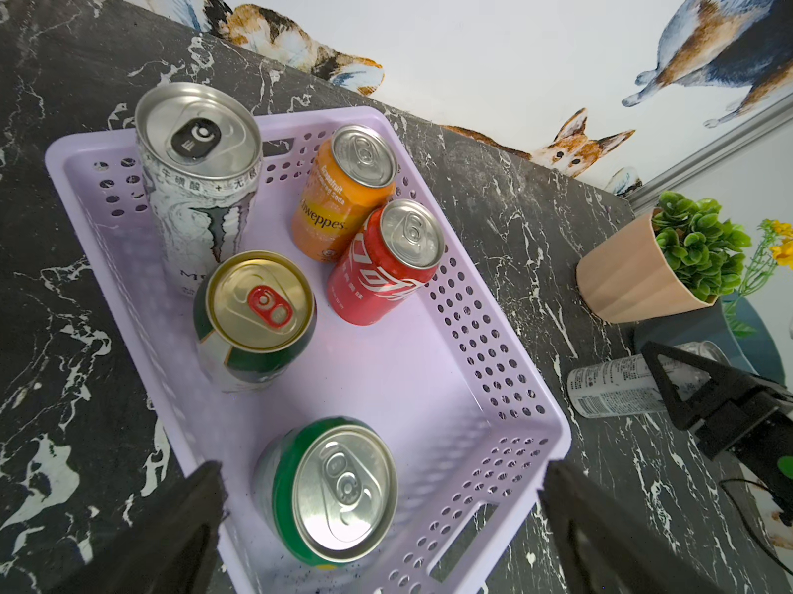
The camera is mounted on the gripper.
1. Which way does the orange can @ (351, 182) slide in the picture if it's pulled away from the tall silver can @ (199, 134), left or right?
right
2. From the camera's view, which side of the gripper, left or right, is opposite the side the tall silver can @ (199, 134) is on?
right
